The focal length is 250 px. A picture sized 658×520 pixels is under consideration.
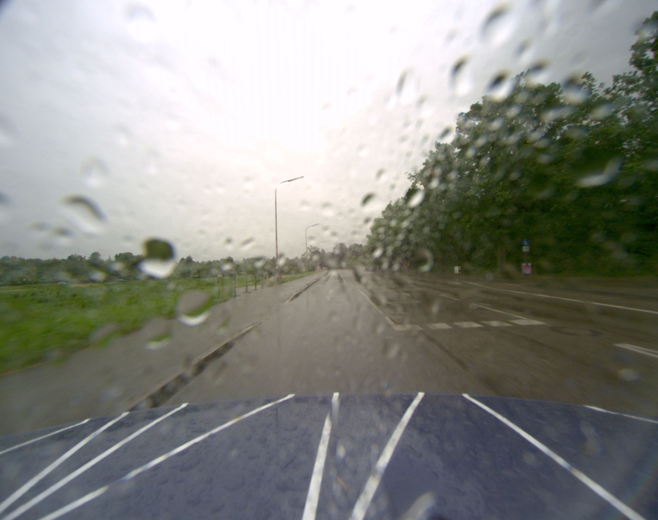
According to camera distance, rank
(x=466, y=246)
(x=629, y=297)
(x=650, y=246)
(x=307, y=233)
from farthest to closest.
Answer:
(x=307, y=233), (x=466, y=246), (x=650, y=246), (x=629, y=297)

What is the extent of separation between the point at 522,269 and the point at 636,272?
26.7ft

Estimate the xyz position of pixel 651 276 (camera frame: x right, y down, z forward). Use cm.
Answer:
(2069, 105, 1548)

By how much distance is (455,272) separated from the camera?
30012mm

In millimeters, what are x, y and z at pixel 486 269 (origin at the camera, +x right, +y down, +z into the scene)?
(17966, 1146, 28035)

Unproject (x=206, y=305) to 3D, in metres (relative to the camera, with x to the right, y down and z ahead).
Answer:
(-4.51, 1.66, 9.36)

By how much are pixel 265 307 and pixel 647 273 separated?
78.4 ft

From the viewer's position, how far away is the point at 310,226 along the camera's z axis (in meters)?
44.2

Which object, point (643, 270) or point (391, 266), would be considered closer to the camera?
point (643, 270)

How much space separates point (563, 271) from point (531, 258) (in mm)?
3427

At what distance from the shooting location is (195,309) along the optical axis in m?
8.53

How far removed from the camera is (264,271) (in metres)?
58.8

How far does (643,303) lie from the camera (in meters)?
7.91

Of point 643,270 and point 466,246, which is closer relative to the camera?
point 643,270

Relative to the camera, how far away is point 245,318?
8234 mm

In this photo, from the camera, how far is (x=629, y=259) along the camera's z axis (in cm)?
1657

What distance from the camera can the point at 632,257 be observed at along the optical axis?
1645cm

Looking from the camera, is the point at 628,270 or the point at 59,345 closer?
the point at 59,345

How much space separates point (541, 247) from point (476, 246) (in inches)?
384

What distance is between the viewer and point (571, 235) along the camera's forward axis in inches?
788

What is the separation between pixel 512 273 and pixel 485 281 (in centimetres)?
513

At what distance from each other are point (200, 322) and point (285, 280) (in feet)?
52.7

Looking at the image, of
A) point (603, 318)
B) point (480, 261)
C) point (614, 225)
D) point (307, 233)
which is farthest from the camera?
point (307, 233)
